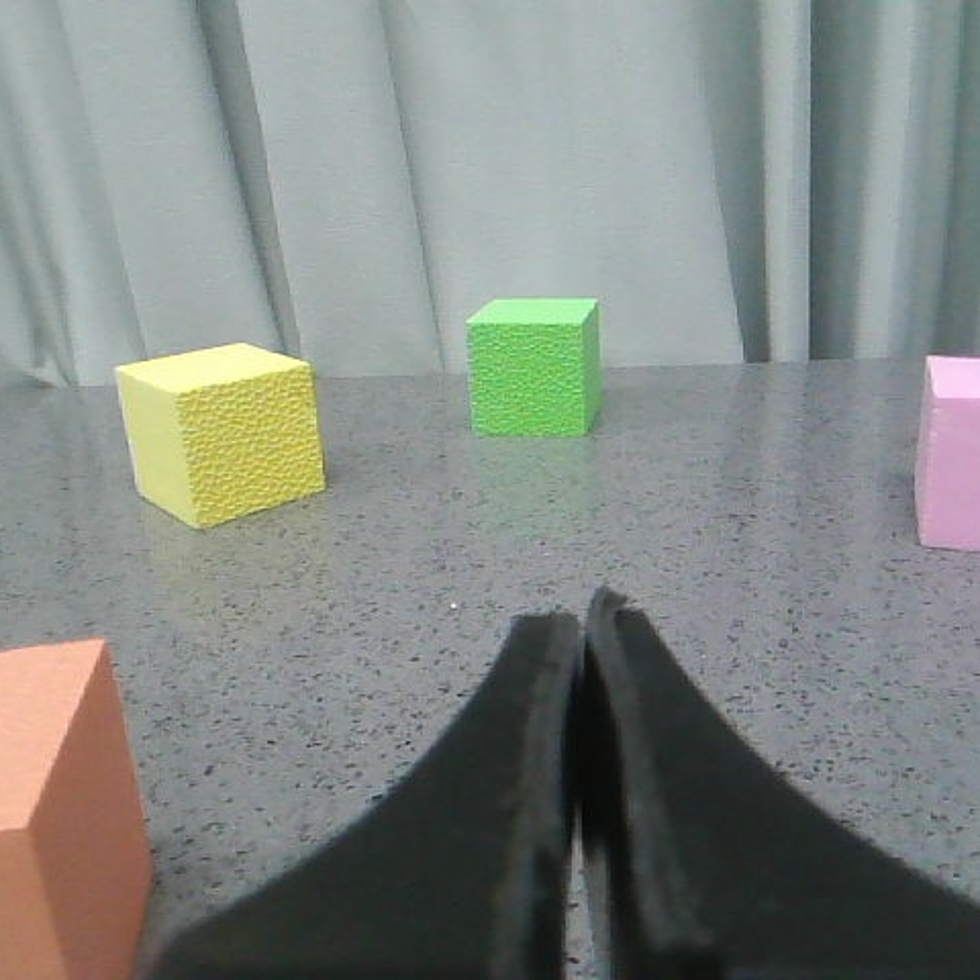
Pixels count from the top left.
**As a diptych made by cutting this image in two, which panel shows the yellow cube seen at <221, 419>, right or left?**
left

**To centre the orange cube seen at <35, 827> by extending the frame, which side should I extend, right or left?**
left

